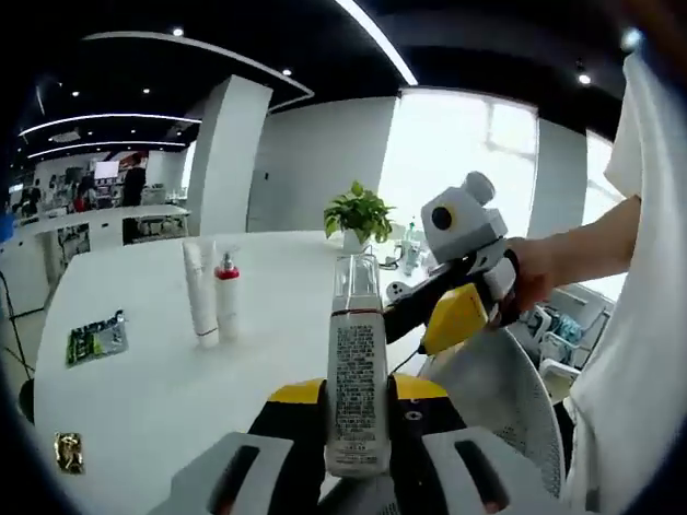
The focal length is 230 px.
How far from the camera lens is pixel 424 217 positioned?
0.219 meters

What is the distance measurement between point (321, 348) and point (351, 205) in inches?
35.36

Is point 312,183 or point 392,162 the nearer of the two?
point 392,162

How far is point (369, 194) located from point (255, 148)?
223.0 cm

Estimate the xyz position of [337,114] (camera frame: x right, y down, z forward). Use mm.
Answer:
(-102, -2011, 2794)

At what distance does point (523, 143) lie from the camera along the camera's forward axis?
1.741 meters

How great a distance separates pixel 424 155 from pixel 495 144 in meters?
0.846

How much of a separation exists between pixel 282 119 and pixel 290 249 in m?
3.226

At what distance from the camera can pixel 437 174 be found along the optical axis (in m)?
2.302

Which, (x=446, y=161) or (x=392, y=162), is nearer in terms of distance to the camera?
(x=446, y=161)

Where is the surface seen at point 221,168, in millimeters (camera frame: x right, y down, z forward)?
(-1488, -1098, 2397)

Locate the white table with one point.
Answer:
(155, 400)

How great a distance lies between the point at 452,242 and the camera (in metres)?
0.203

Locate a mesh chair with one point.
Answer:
[507, 400]

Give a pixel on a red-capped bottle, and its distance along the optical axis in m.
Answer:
[226,302], 0.345 m

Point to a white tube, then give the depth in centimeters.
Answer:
(196, 294), 28.8 centimeters

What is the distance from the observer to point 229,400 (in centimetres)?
23.6

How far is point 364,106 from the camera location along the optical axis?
2.598 meters

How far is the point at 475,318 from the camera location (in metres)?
0.109

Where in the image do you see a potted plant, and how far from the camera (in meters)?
[360, 215], 1.155 meters

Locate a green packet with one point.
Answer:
[97, 338]

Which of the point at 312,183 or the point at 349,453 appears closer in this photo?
the point at 349,453

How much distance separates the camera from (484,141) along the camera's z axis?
1.982 meters
